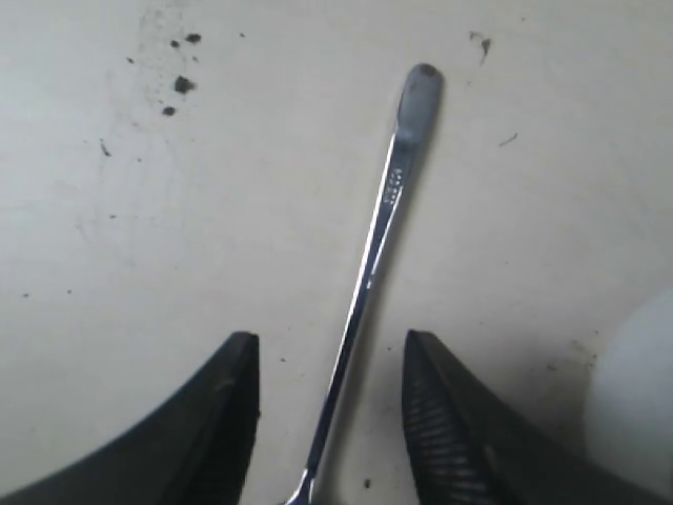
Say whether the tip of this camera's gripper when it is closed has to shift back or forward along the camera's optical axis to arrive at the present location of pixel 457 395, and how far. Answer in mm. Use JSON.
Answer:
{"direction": "back", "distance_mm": 32}

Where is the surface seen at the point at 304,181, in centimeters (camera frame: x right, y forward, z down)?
(-1.0, 16.9, -1.6)

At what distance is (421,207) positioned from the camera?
16.7cm

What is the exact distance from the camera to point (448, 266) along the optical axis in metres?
0.167

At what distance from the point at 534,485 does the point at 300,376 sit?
0.112m

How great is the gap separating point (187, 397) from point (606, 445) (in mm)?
137

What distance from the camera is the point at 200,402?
0.277 feet

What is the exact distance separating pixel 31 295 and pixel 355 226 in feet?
0.355

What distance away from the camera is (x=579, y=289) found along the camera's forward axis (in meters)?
0.166

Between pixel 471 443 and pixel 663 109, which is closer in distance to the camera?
pixel 471 443

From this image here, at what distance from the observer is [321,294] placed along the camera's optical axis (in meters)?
0.168

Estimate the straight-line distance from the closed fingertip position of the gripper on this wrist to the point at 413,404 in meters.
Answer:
0.022

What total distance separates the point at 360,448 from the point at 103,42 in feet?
0.509

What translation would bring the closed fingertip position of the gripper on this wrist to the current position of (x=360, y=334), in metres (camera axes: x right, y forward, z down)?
(0.008, 0.047, 0.001)

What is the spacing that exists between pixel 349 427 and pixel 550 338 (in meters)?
0.070

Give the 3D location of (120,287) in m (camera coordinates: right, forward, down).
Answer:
(-0.070, 0.170, 0.018)

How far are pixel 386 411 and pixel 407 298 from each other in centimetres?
3.7

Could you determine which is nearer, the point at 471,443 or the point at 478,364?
the point at 471,443

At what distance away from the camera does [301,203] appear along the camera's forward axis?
169 millimetres

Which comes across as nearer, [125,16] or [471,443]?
[471,443]

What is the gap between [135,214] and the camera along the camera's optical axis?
6.69 inches

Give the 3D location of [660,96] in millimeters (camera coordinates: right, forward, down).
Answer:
(103, 166, -43)

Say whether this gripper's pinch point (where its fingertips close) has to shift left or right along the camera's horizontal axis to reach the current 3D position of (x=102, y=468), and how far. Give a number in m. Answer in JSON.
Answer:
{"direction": "left", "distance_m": 0.029}

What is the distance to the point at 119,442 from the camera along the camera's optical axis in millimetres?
73

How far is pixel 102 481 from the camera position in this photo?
0.063 metres
